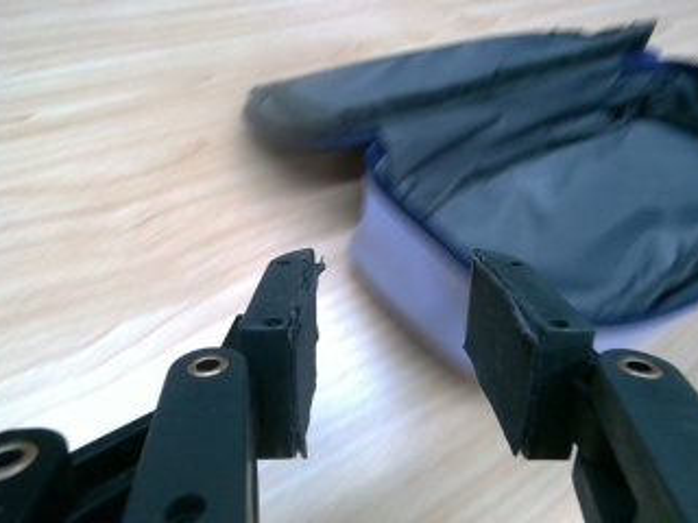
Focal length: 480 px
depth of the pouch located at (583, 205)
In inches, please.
8.6 in

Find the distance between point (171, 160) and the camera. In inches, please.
9.2 in

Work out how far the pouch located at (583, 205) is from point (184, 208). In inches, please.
7.2 in

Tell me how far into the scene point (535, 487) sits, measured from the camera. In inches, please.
5.7 in

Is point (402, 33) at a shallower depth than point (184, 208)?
No

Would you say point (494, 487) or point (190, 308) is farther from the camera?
Point (190, 308)

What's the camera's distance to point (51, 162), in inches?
8.9 in

